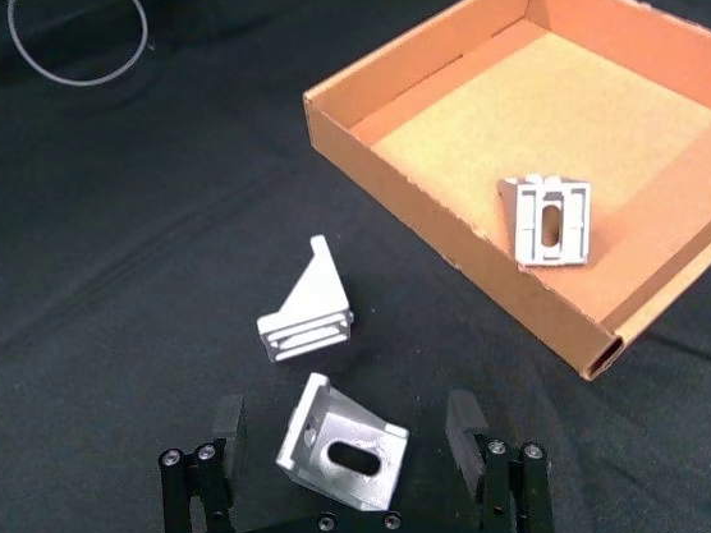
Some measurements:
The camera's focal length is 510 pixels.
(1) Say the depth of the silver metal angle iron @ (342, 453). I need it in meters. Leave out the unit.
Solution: 0.208
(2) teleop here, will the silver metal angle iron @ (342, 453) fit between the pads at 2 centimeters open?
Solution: no
